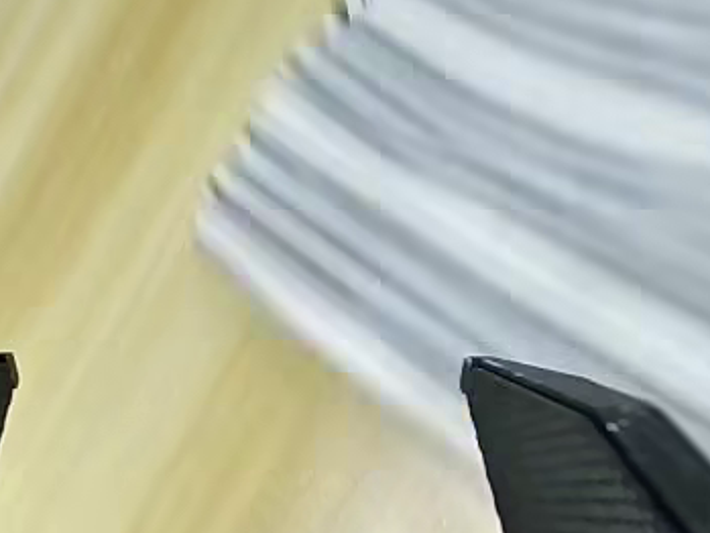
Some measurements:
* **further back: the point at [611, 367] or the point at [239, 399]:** The point at [239, 399].
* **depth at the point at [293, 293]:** 0.181 m.
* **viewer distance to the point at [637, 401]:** 0.072 m.
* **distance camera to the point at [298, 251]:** 0.186 m.
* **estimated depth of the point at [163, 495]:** 0.171 m.
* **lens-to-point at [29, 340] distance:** 0.230 m.
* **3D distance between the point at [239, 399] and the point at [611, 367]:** 0.094 m.
